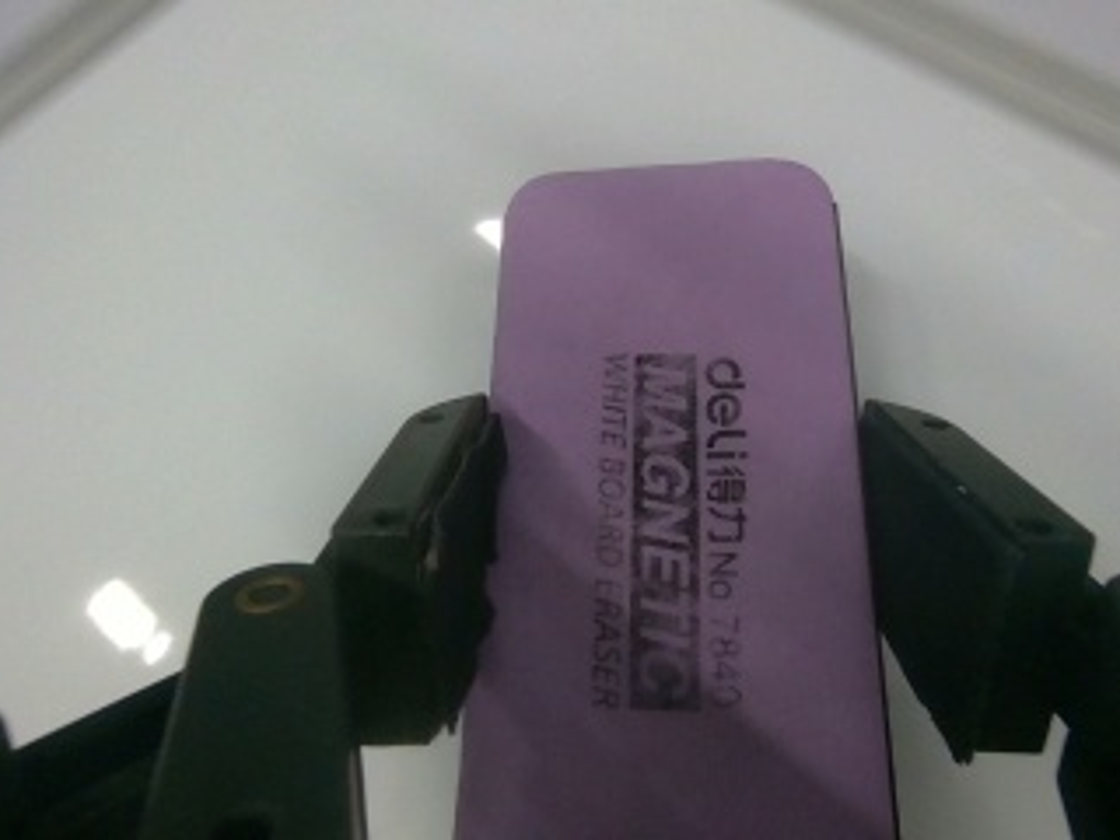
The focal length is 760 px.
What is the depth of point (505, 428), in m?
0.092
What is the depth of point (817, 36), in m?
0.161
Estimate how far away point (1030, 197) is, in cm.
14.5
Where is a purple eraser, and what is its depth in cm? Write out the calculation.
Position in the image: (673, 708)
Opposite edges: (502, 500), (859, 500)
Apparent span = 859 − 502 = 357 px
Real span ≈ 4.1 cm
Distance from the camera = focal length × real span / apparent span = 760 × 4.1 / 357 = 8.7 cm
